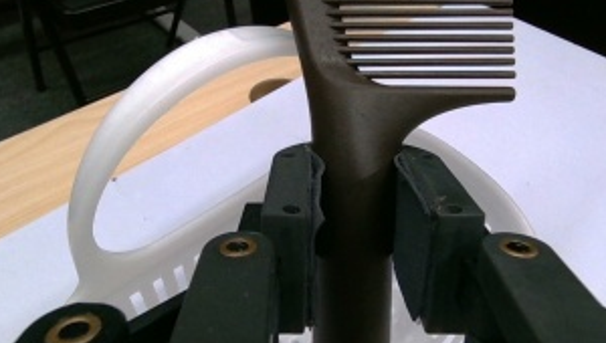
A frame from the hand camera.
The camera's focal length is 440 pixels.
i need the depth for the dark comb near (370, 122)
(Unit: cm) Close to 9.8 cm.
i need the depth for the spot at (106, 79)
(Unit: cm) Close to 138.7 cm.
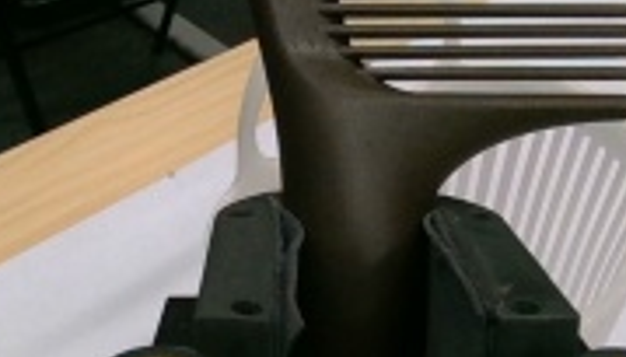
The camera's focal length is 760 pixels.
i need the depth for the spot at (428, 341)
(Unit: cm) Close to 9.7 cm.
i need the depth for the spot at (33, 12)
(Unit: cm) Close to 102.8 cm.
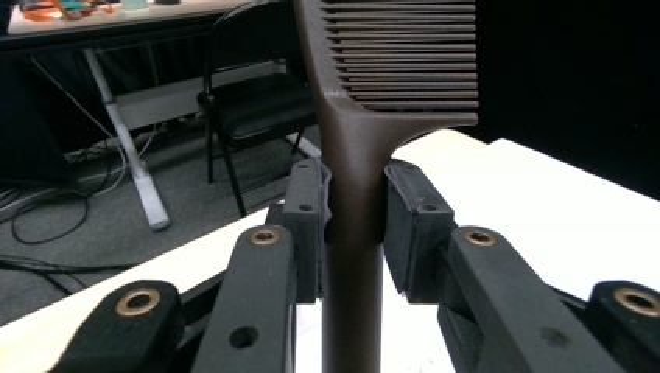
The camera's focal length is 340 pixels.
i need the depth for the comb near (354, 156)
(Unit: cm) Close to 9.9 cm.
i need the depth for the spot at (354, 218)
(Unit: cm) Close to 10.0 cm.
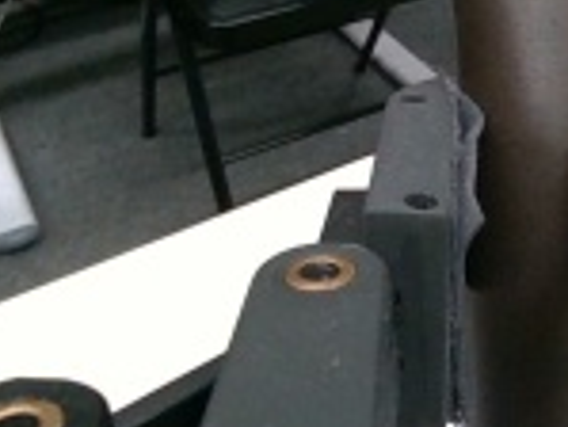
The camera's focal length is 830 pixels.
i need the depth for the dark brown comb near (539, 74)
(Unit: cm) Close to 9.3 cm.
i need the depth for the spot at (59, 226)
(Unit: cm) Close to 143.6 cm.
